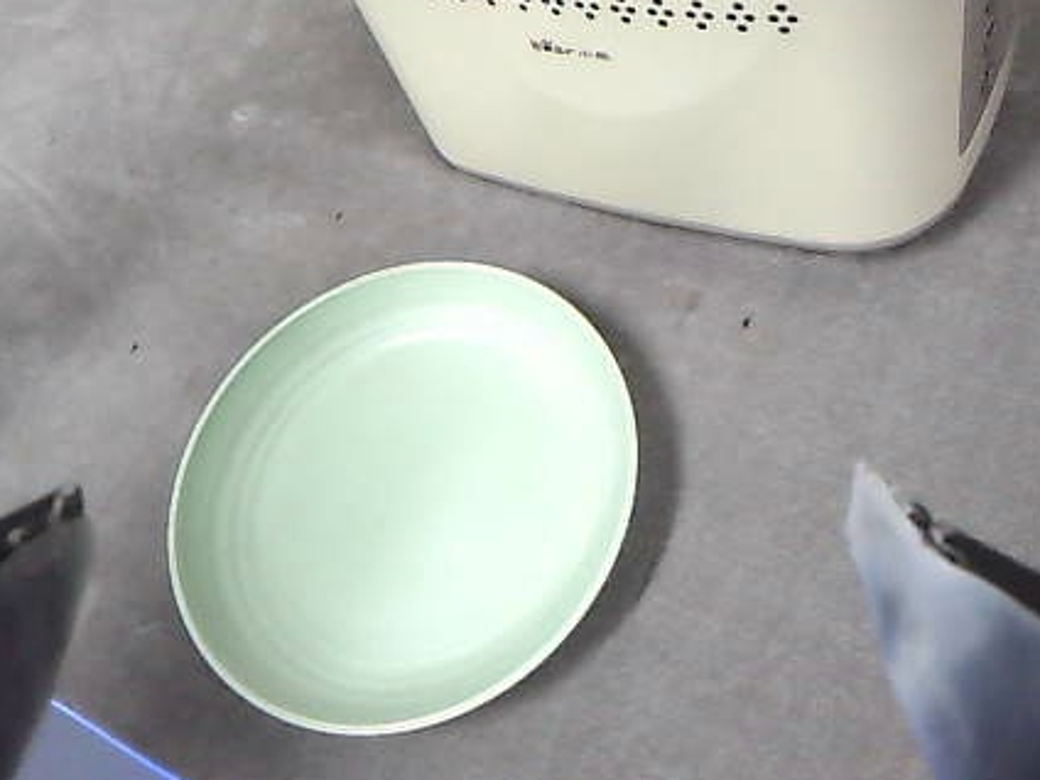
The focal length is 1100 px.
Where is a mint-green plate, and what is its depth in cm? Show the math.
Location: (401, 508)
Edge pixels: (224, 678), (583, 319)
Apparent size = √((583 − 224)² + (678 − 319)²) = 508 px
Physical size ≈ 19.7 cm
Depth = focal length × physical size ÷ apparent size = 1100 × 19.7 ÷ 508 = 42.7 cm
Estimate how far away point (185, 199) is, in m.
0.604
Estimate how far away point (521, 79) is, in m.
0.429
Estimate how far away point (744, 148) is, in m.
0.405
